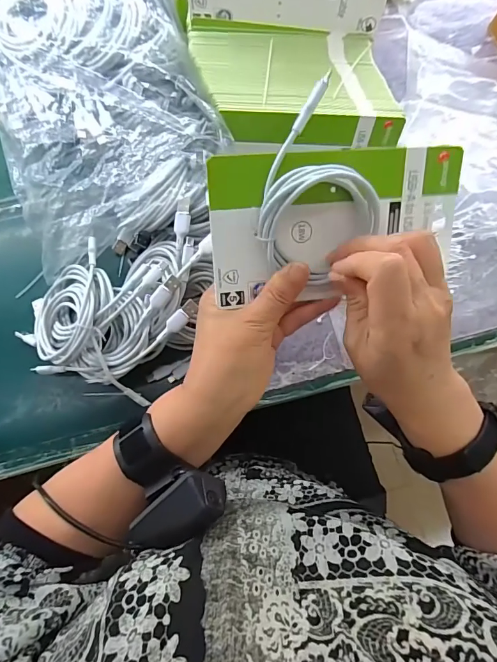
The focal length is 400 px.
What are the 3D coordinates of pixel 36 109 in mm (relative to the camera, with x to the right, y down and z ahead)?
(-202, -211, 375)

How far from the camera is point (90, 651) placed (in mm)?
191

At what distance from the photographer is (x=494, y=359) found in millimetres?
1132

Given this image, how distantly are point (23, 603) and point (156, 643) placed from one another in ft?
0.383

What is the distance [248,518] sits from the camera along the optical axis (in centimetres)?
27.4

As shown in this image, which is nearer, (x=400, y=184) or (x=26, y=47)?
(x=400, y=184)

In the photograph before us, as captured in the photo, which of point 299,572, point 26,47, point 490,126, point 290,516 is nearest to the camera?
point 299,572

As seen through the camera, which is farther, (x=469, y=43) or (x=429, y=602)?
(x=469, y=43)

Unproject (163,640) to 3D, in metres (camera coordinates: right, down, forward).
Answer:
(-0.041, 0.148, 0.192)

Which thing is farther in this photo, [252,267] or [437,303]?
[252,267]

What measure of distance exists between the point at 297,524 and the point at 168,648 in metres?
0.108

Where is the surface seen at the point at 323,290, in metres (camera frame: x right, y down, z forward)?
(0.056, -0.031, 0.303)

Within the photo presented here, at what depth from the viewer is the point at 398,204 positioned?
11.20 inches

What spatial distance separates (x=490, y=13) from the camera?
20.25 inches

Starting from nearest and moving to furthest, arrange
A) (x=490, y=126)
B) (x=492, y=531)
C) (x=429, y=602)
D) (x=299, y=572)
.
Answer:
(x=429, y=602) < (x=299, y=572) < (x=492, y=531) < (x=490, y=126)

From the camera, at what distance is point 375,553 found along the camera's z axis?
0.249 metres

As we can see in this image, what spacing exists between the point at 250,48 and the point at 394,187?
23.6 cm

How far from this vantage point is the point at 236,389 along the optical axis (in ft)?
0.886

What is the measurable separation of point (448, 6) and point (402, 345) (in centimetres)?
54.0

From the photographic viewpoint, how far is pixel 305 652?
206mm

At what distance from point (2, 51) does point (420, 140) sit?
443 mm

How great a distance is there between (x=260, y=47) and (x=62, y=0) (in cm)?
19.0

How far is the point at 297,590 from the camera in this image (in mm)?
239
